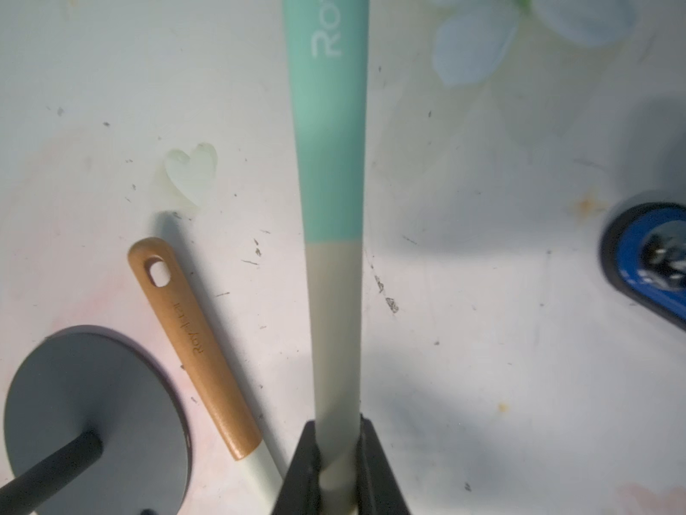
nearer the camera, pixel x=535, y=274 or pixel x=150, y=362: pixel x=535, y=274
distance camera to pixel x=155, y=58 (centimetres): 17.3
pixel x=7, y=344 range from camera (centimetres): 19.4
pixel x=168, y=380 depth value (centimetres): 17.8
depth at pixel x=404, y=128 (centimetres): 15.6
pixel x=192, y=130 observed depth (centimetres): 17.1
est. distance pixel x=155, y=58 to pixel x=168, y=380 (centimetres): 18.5
